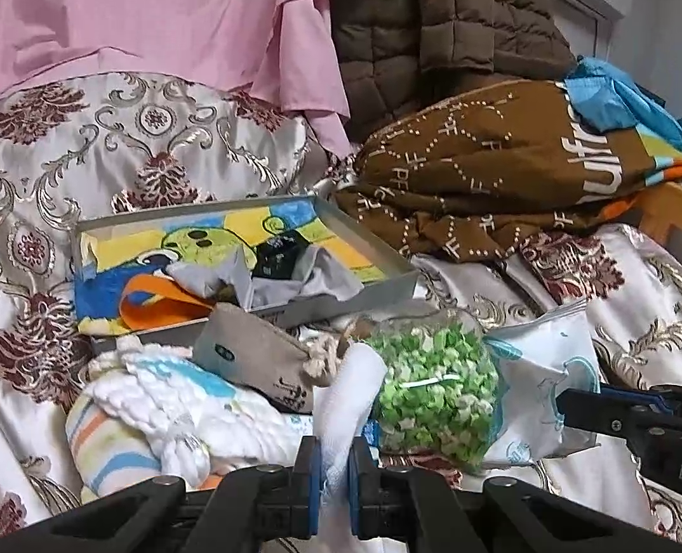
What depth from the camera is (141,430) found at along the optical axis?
0.219 meters

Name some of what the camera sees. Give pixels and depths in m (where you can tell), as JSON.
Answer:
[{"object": "white cloth", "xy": [350, 399], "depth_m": 0.147}, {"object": "grey pouch", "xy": [252, 355], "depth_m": 0.305}, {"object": "grey tray", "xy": [360, 304]}, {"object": "striped cloth", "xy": [106, 450], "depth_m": 0.206}]

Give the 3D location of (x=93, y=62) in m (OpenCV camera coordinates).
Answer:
(-0.426, -0.391, 0.694)

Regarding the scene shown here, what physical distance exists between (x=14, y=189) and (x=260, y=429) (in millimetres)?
481

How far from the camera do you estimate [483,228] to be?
0.589 meters

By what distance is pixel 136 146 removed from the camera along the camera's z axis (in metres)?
0.612

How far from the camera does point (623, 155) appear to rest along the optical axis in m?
0.554

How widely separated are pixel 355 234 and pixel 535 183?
24.5cm

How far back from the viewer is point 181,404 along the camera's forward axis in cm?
24.1

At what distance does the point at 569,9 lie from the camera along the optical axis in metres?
1.708

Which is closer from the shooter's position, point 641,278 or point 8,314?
point 8,314

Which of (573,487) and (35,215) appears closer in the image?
(573,487)

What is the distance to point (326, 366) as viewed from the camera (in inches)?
12.60

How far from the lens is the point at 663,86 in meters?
2.239

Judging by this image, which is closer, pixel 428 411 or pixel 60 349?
pixel 428 411

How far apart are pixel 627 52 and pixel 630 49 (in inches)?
1.88

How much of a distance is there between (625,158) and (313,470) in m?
0.622

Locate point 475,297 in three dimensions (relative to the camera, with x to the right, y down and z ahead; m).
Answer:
(0.149, 0.022, 0.512)
